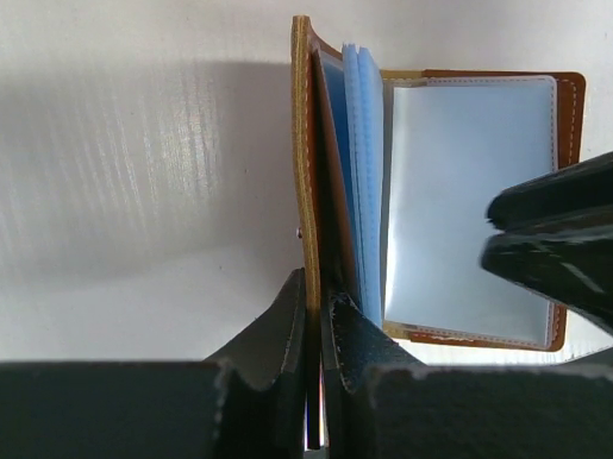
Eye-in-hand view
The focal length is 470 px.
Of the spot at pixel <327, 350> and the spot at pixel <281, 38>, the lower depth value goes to the spot at pixel <327, 350>.
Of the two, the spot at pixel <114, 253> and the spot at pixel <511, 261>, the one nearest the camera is the spot at pixel <511, 261>.
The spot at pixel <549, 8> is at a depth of 184 mm.
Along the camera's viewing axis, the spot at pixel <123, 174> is 148 mm out.
